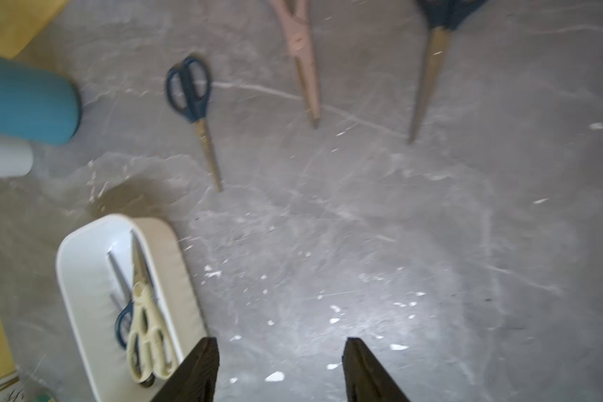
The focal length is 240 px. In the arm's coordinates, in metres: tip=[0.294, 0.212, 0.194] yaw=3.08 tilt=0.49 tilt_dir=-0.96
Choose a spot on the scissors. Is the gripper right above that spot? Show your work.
Scissors: pixel (194, 110)
Spot straight below the gripper: (330, 247)
Error right in the picture: about -0.173 m
Error up in the picture: about 0.156 m
Picture right, in the arm's axes = (cos(yaw), sin(yaw)) = (cos(3.08), sin(3.08)) = (-0.998, 0.062)
Picture up, in the arm's axes = (-sin(yaw), cos(yaw)) = (-0.062, -0.998)
Move = error right * picture right + error up * picture up = -0.173 * (-0.998, 0.062) + 0.156 * (-0.062, -0.998) = (0.163, -0.166) m
Target = tip + move = (0.294, 0.212) + (0.163, -0.166) = (0.457, 0.046) m
Distance to move = sqrt(0.163^2 + (-0.166)^2) = 0.233 m
Lined up (within 0.02 m)? 0.233 >= 0.02, so no
